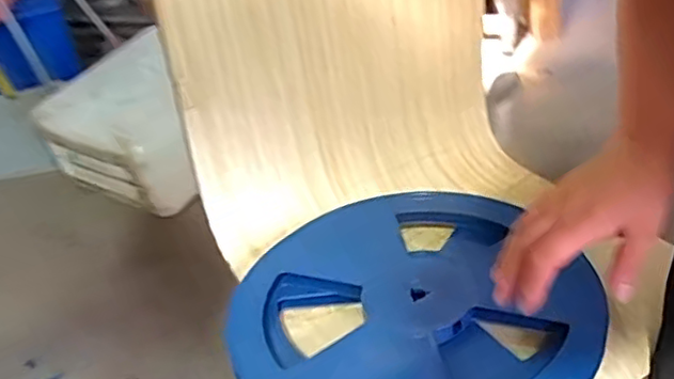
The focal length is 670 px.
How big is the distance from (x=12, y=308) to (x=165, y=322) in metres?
0.29

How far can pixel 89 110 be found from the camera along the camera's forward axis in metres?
1.35

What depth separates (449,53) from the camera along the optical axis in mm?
792

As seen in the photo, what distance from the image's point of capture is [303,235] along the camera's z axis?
0.70 meters

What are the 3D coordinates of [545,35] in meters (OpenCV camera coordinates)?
(0.668, -0.495, 2.074)

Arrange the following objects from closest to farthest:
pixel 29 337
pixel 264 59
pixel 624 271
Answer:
pixel 624 271 < pixel 264 59 < pixel 29 337

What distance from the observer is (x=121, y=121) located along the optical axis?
1347 mm

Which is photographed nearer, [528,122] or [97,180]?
[97,180]

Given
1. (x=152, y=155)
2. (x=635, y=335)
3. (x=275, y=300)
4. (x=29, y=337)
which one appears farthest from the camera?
(x=152, y=155)

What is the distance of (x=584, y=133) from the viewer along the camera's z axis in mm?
1677

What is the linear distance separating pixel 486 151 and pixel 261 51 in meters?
0.31

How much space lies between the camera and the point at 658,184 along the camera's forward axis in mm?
428

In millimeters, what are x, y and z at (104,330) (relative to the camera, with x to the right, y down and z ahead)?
(-380, 235, 1178)

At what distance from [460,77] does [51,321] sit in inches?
32.65

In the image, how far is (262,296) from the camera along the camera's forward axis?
24.39 inches

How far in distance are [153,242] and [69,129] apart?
276 mm

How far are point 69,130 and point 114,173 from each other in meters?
0.12

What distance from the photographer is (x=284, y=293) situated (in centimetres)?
63.1

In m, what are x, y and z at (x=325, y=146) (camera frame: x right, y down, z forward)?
(-0.011, -0.048, 0.760)

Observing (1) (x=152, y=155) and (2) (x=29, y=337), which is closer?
(2) (x=29, y=337)

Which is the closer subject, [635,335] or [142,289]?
[635,335]

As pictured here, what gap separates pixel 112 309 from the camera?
3.991 feet

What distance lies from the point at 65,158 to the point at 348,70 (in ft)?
2.92
